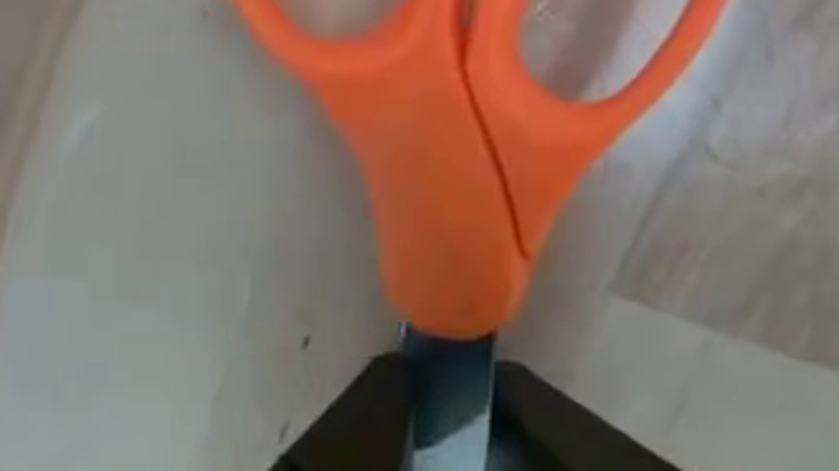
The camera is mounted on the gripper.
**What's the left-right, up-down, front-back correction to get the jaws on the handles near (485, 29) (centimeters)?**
right: 0.0 cm, up: 4.8 cm and back: 1.5 cm

